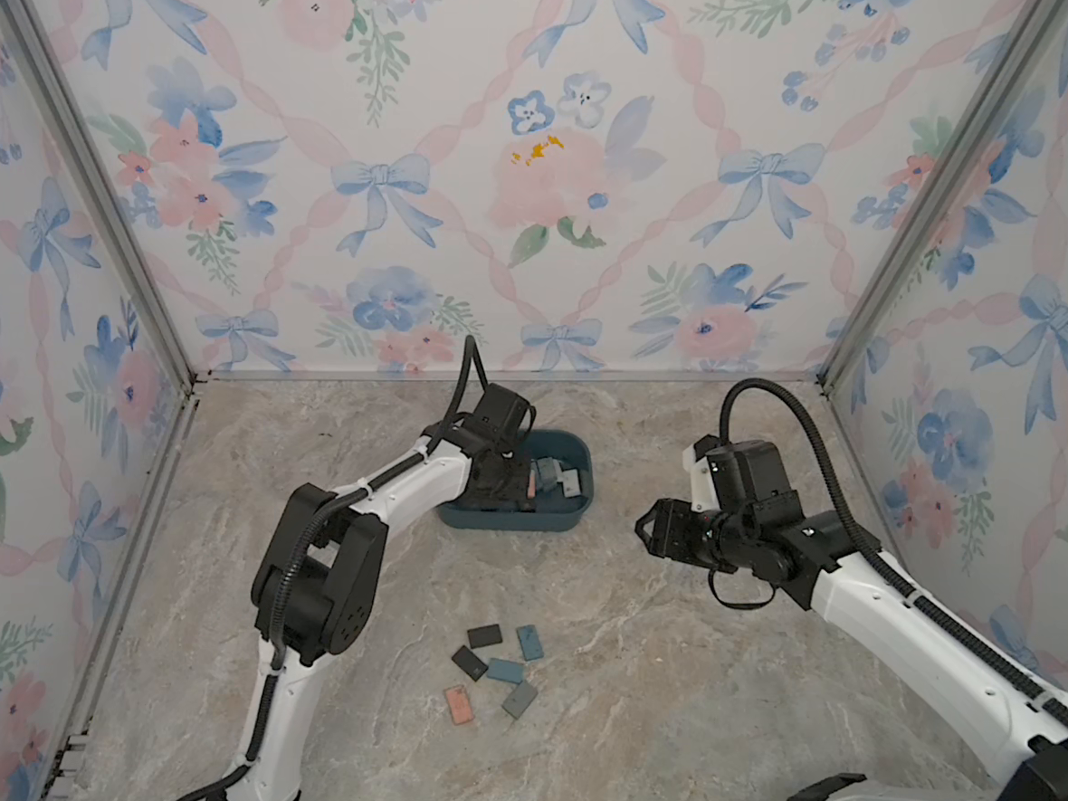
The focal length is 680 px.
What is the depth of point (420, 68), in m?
0.87
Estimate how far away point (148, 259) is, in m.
1.06
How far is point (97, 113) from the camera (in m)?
0.89
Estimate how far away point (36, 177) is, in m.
0.87
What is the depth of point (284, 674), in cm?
59.4
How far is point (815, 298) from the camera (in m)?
1.13
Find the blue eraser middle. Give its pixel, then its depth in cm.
(529, 635), 91.6 cm
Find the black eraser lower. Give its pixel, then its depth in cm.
(466, 658), 90.0 cm
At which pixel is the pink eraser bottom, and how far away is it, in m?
(457, 703), 0.857 m
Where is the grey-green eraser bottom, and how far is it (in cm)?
(519, 701), 86.0 cm
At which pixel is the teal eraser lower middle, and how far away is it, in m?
(515, 672), 0.895 m
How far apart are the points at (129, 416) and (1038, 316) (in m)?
1.27
